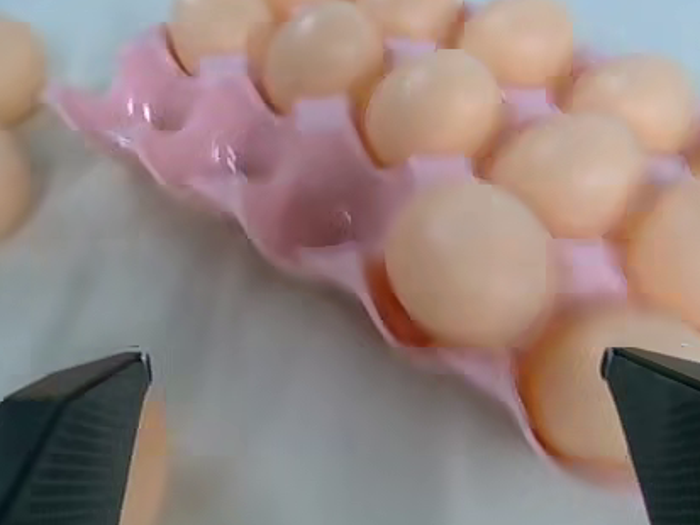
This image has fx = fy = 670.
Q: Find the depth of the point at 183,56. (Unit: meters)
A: 0.241
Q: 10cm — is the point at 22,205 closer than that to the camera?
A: no
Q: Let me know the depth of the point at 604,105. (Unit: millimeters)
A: 211
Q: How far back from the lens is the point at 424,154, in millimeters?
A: 199
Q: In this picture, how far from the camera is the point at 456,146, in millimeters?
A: 200
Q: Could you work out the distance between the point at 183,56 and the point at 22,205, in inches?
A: 3.0
